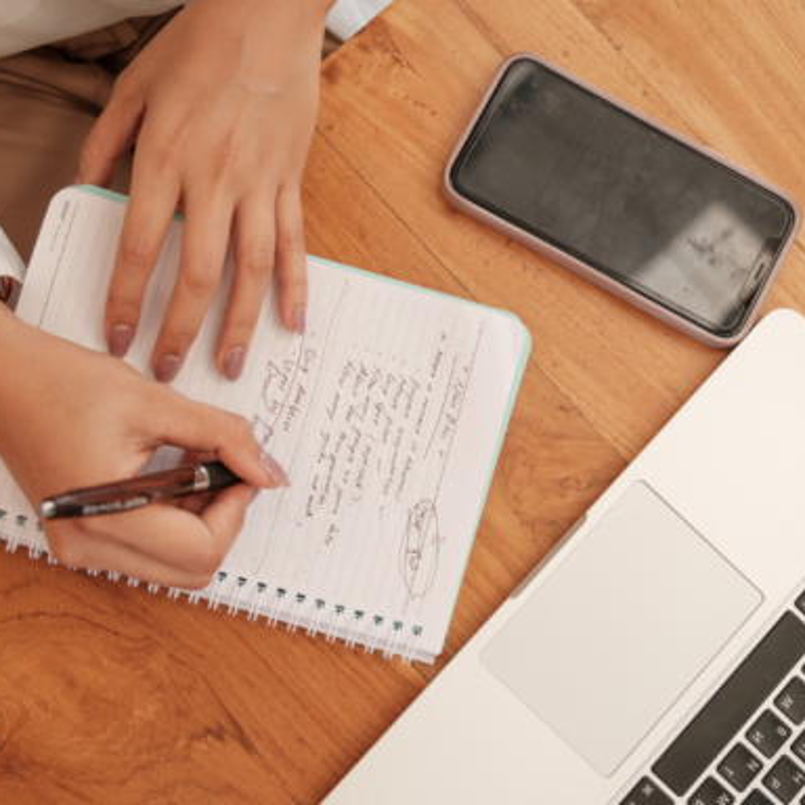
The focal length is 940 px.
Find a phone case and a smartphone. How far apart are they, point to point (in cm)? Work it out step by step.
Phone case: pixel (594, 271), depth ≈ 42.4 cm
Smartphone: pixel (623, 200), depth ≈ 43.0 cm
Gap in the image plane ≈ 3.6 cm
Depth gap = 43.0 − 42.4 = 0.6 cm
Straight-line distance = √(gap in the image plane² + depth gap²) = √(3.6² + 0.6²) = 3.6 cm
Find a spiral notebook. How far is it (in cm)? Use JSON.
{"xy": [319, 418], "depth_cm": 41.3}
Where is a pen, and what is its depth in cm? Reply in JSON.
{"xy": [139, 491], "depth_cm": 36.3}
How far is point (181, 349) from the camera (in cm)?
40.2
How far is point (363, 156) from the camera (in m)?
0.44
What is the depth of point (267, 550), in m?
0.41
